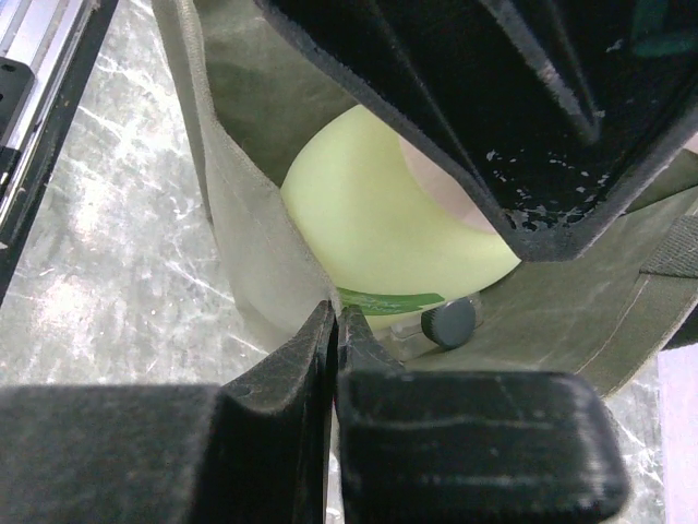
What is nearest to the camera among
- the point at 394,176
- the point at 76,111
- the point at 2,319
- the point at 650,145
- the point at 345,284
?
the point at 650,145

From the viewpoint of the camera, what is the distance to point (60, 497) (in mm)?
28

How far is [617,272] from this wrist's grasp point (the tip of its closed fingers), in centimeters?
15.6

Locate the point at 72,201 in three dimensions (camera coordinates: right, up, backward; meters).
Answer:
(-0.263, 0.053, -0.392)

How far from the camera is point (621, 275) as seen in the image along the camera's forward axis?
0.21m

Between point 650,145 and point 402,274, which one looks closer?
point 650,145

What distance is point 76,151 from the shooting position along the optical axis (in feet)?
1.32

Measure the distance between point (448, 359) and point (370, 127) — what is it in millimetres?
182

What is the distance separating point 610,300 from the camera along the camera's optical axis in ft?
0.67

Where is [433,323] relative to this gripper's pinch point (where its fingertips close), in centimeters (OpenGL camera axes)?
(5.2, -2.4, -12.3)

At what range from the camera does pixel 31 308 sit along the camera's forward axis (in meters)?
0.36

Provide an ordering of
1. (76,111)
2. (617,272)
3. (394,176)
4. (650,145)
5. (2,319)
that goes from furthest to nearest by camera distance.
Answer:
(76,111) → (2,319) → (617,272) → (394,176) → (650,145)

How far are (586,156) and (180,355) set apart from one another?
0.39 metres

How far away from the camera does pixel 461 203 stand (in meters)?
0.10

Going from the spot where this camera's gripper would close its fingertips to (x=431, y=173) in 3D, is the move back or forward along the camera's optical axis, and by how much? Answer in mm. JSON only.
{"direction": "back", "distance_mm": 45}

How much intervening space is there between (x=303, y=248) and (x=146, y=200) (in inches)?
12.99

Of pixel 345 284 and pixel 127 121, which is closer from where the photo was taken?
pixel 345 284

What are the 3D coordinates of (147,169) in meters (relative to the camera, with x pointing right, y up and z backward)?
(-0.205, 0.087, -0.416)

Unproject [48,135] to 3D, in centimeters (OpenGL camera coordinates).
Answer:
(-29.2, 11.6, -40.1)

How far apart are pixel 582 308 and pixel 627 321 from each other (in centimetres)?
3.4

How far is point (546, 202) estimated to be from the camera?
0.07 meters

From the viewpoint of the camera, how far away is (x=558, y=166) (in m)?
0.06

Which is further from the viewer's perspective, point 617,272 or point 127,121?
point 127,121

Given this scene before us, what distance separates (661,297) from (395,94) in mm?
172

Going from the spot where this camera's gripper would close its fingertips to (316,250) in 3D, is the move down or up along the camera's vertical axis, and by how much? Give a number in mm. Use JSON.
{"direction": "up", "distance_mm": 20}

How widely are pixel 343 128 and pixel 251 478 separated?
0.11 meters

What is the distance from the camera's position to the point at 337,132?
128mm
